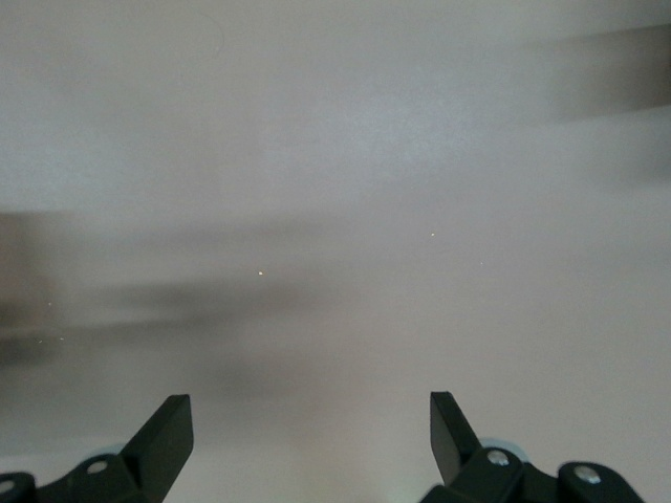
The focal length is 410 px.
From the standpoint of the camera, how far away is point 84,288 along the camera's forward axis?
0.575 m

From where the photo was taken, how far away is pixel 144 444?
119 millimetres

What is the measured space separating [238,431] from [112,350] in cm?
22.3

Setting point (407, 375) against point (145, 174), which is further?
point (407, 375)

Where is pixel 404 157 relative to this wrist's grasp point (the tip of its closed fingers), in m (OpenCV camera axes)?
(0.099, -0.187, 0.377)

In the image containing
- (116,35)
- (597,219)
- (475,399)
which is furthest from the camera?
(475,399)

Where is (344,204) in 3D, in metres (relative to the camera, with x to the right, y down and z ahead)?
(0.008, -0.066, 0.553)

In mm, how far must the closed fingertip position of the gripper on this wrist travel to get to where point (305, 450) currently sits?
527

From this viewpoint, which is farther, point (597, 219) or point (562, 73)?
point (597, 219)

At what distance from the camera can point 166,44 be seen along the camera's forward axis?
51.2cm

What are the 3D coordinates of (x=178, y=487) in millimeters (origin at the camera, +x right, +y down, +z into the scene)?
(-254, 374, 640)

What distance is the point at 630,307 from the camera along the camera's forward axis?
0.581m

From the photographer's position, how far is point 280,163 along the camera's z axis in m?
0.542

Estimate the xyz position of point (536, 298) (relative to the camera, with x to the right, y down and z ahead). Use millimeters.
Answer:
(284, 65, 579)

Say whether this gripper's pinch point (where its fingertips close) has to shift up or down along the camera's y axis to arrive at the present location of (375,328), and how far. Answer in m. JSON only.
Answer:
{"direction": "down", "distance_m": 0.049}

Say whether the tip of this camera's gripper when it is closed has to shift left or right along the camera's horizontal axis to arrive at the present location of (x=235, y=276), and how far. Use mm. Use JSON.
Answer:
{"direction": "left", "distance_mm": 134}

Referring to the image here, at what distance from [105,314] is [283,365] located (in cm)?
26.8

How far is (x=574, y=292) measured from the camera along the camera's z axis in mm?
577

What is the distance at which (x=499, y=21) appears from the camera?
1.664ft

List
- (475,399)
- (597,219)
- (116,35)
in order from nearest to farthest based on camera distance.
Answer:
1. (116,35)
2. (597,219)
3. (475,399)

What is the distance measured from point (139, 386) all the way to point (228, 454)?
17.2cm

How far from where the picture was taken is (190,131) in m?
0.534

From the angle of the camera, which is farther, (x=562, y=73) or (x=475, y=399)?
(x=475, y=399)

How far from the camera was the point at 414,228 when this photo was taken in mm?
560

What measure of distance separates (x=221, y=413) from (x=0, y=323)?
0.346 meters

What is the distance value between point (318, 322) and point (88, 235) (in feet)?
1.126

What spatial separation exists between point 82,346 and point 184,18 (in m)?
0.479
